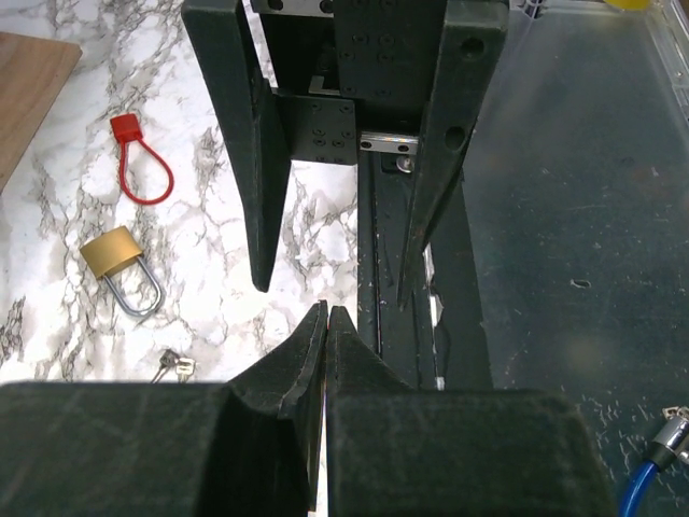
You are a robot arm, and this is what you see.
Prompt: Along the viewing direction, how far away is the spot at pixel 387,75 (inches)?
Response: 7

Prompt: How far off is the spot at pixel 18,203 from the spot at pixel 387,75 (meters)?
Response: 0.54

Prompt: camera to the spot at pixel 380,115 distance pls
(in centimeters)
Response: 21

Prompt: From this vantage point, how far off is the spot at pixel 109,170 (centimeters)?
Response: 54

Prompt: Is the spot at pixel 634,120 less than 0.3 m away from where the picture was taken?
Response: No

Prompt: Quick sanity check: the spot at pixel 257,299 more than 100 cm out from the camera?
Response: No

